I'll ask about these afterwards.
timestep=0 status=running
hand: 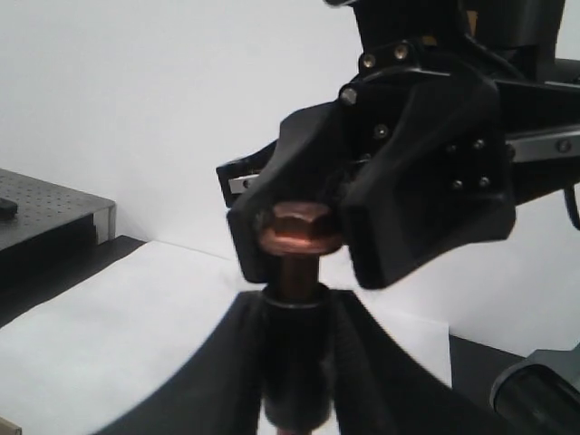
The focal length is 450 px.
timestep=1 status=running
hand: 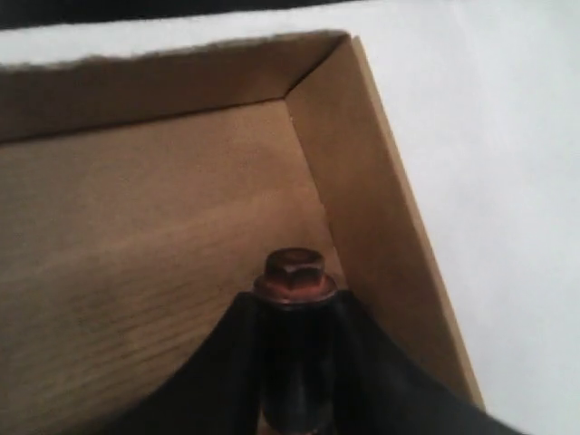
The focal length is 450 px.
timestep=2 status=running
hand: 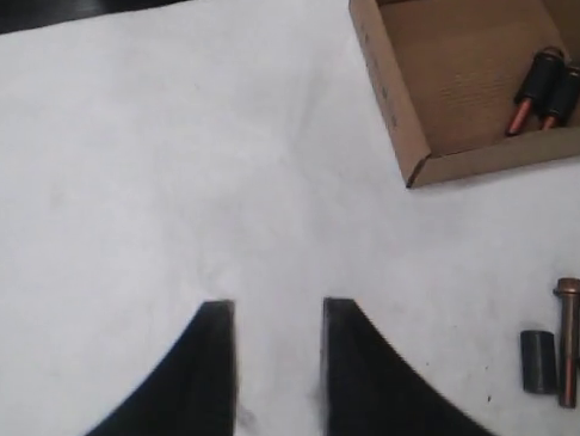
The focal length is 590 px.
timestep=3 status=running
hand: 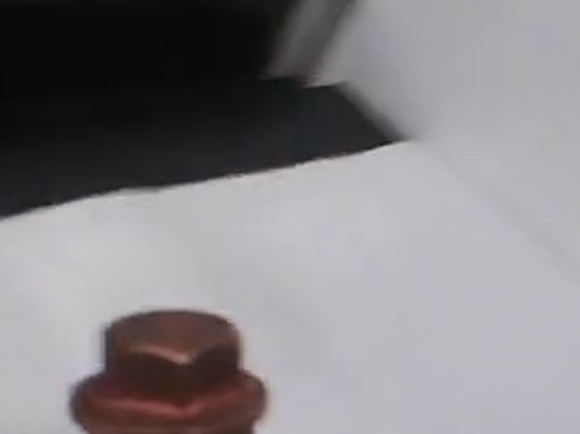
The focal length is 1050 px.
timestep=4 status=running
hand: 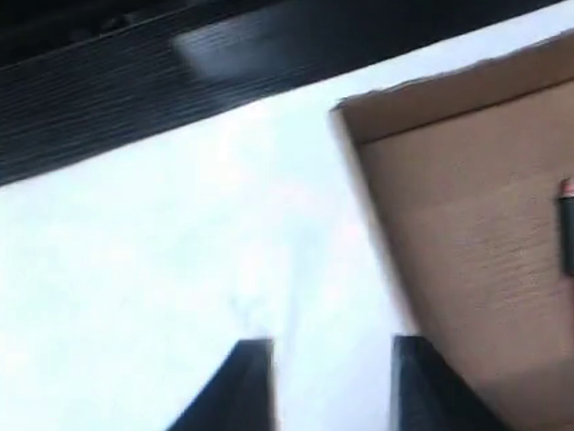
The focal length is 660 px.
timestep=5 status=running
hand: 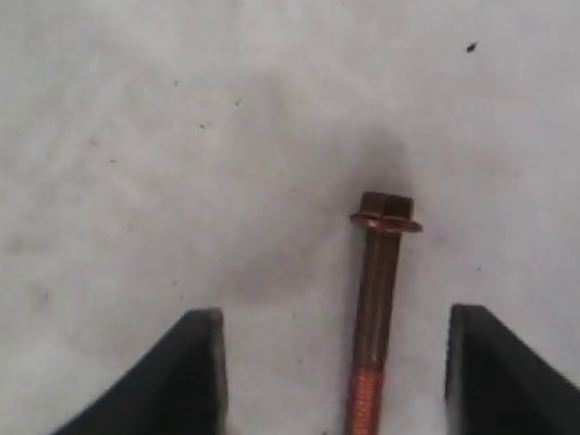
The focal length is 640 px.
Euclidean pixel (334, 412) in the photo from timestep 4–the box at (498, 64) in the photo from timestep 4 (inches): 6.6
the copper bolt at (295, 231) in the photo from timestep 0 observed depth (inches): 4.1
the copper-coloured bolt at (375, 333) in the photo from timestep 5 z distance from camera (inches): 7.1
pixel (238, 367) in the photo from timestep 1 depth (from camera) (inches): 3.1
